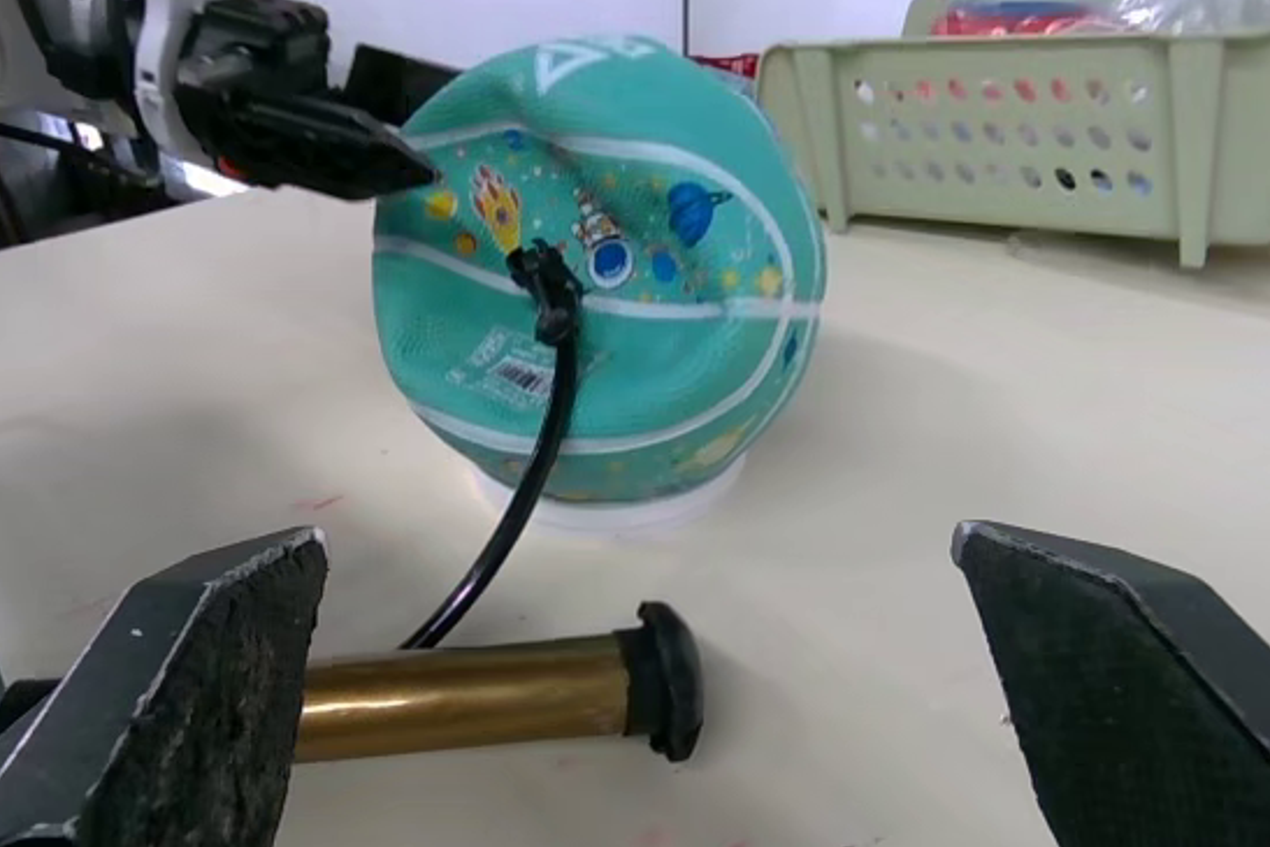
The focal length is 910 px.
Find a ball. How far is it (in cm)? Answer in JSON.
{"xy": [602, 295], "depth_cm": 30.1}
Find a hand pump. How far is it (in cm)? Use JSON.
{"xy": [465, 695], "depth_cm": 25.3}
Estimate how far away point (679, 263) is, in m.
0.29
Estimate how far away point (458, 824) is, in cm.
25.2
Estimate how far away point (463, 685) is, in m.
0.25
